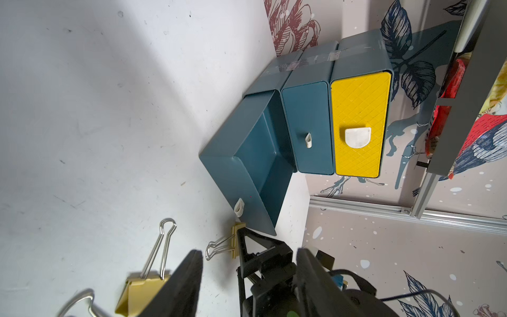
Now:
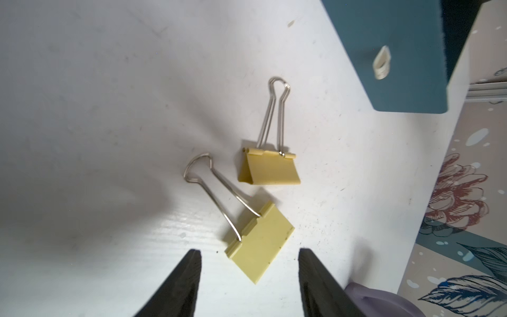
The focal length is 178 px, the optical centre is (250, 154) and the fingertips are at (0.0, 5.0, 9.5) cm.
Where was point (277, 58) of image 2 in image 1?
[170, 205]
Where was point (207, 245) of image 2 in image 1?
out of view
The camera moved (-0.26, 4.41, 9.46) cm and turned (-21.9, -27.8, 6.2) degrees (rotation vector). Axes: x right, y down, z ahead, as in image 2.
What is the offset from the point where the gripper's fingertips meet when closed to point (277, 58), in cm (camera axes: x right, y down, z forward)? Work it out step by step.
In image 1: (170, 205)
Lens distortion: small, but non-square pixels can throw off triangulation
Depth by eye ≈ 14.0 cm
Right of the camera ≈ 2.2 cm
Down from the camera ≈ -7.1 cm
Offset = (right, down, depth) - fingertips = (2.2, -7.1, 14.0) - (0.0, 5.0, 9.5) = (2.2, -12.1, 4.5) cm
If I closed now, would that point be between the fingertips? no
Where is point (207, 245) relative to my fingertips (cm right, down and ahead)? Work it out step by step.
In image 1: out of view, so can't triangulate
Depth by eye ≈ 13.4 cm
Right of the camera ≈ -3.2 cm
Down from the camera ≈ 6.4 cm
Offset = (right, down, depth) - fingertips = (-3.2, 6.4, 13.4) - (0.0, 5.0, 9.5) = (-3.2, 1.4, 3.9) cm
If I closed now, would that point be between the fingertips? no
